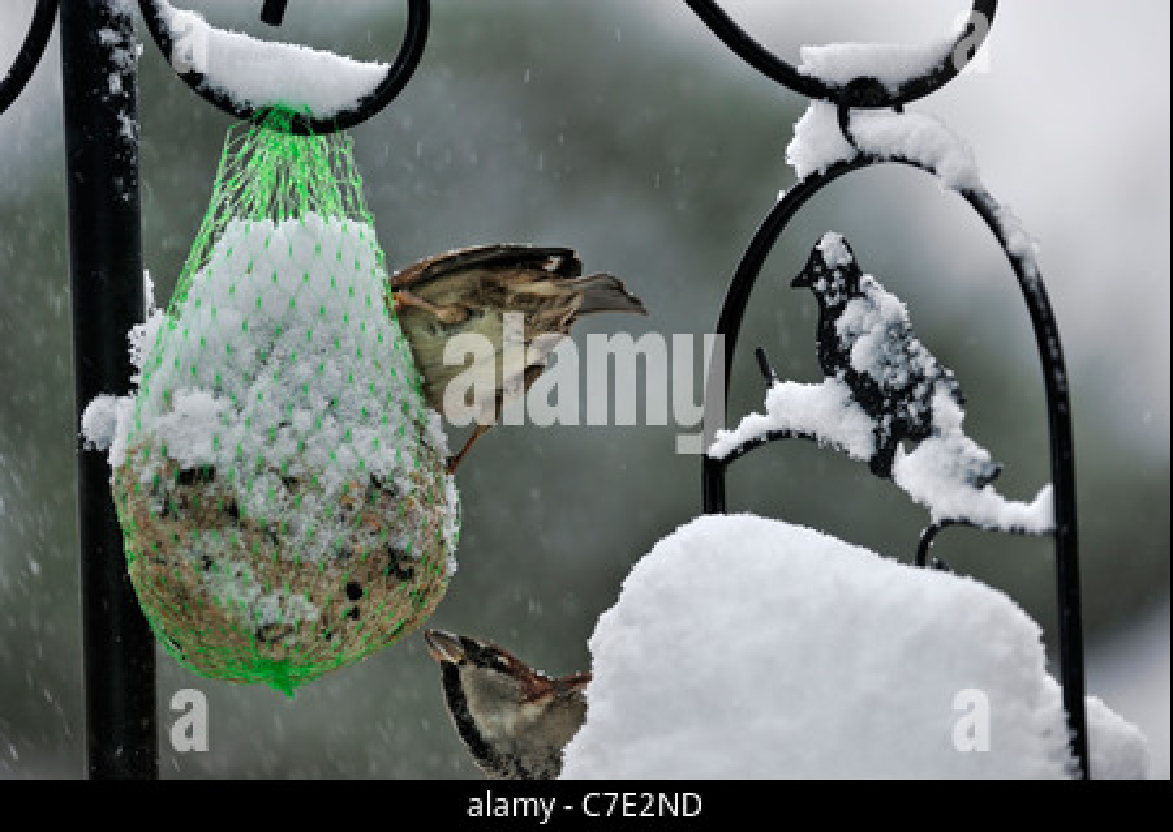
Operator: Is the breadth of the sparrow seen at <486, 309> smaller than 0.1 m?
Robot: yes
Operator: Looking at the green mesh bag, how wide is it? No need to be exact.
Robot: roughly 0.13 m
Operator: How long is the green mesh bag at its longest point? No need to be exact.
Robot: roughly 0.23 m
